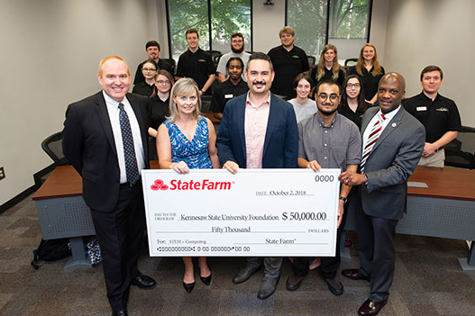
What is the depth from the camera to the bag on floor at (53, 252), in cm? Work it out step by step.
Edges: (30, 263), (70, 248)
True span across the view ≈ 32.5 cm
Span in the image = √((70 − 30)² + (263 − 248)²) = 43 px
Focal length ≈ 330 px
Distance from the camera = focal length × true span ÷ span in the image = 330 × 32.5 ÷ 43 = 249.4 cm
